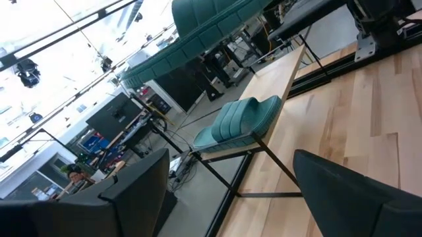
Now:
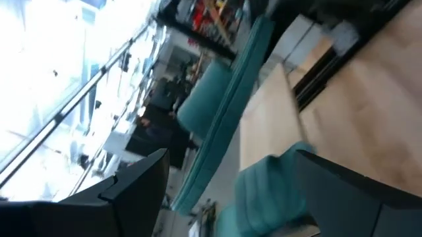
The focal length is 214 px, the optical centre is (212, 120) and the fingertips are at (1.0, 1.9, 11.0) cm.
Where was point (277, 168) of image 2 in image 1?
[255, 109]
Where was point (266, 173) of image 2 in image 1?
[244, 107]
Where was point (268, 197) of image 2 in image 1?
[238, 119]
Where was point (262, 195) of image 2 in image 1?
[235, 117]
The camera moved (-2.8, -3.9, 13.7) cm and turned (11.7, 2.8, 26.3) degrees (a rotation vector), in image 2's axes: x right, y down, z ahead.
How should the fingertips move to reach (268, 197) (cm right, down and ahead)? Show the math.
Match in image 1: (238, 119)
Lens distortion: small
Corrected for the turn = (238, 119) rotated by (-11.7, -2.8, -26.3) degrees = (235, 152)
Parallax in y = 152 - 197 = -45 px
Pixels from centre = 152 - 120 = 32 px
Depth = (focal length * move down - pixels from centre * move ahead) / parallax = (214 * (-3.9) - 32 * 13.7) / (-45) = (-834.6 - 438.4) / (-45) = -1273 / (-45) = 28.3 cm
Right of the camera = (x - centre x) * depth / focal length = (268 - 212) * 28.3 / 214 = 7.4 cm
Down from the camera = (y - centre y) * depth / focal length = (197 - 120) * 28.3 / 214 = 10.2 cm
From the fingertips = (right, down, depth) - fingertips = (7.4, 10.2, 28.3) - (1.0, 1.9, 11.0) = (6.4, 8.3, 17.3) cm
Between the fingers? no
